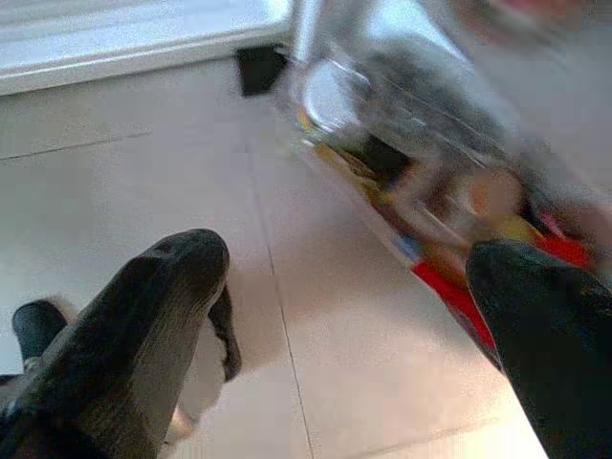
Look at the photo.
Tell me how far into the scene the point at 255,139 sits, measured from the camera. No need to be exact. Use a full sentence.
The point at 255,139 lies at roughly 63 cm from the camera.
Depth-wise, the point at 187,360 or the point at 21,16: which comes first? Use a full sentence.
Comparing how far the point at 187,360 and the point at 21,16 are from the camera, the nearer is the point at 187,360.
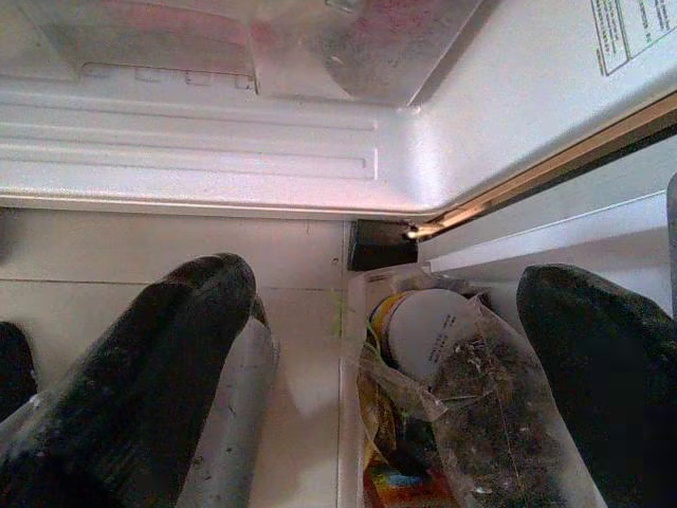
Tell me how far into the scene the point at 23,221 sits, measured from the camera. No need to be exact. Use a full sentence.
The point at 23,221 lies at roughly 52 cm from the camera.
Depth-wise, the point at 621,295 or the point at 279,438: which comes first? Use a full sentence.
Comparing how far the point at 621,295 and the point at 279,438 are from the camera, the nearer is the point at 621,295.
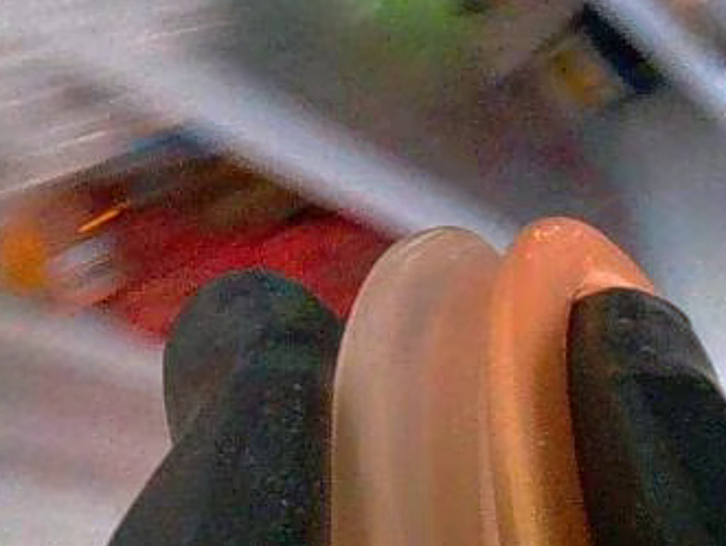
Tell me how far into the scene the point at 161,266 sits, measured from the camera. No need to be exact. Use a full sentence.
The point at 161,266 lies at roughly 55 cm from the camera.
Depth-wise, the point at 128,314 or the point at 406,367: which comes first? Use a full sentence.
Comparing how far the point at 128,314 and the point at 406,367 are from the camera, the nearer is the point at 406,367.
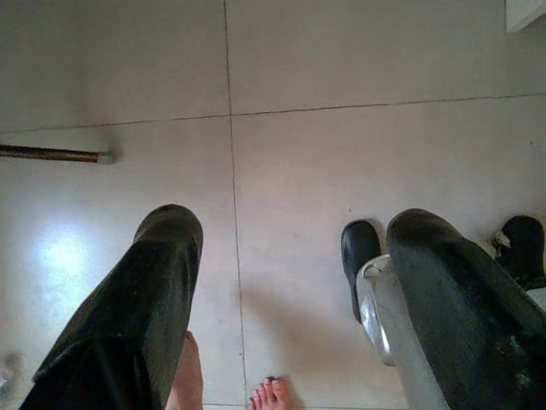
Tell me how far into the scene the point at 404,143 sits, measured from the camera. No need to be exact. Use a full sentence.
The point at 404,143 lies at roughly 63 cm from the camera.
